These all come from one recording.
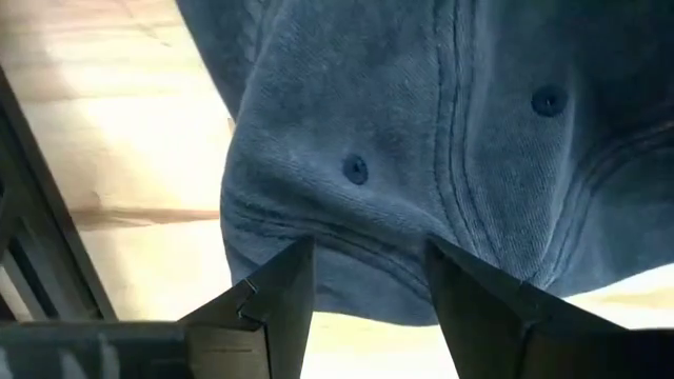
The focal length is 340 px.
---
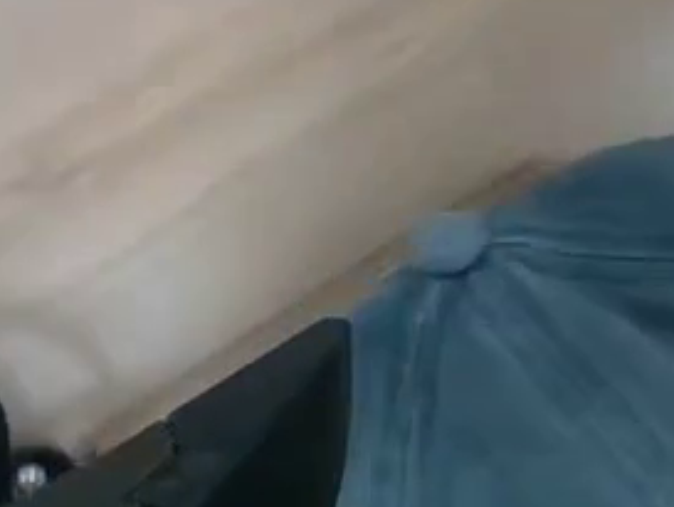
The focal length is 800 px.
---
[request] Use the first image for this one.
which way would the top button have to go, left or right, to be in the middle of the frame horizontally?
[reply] left
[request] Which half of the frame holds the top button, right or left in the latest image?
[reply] right
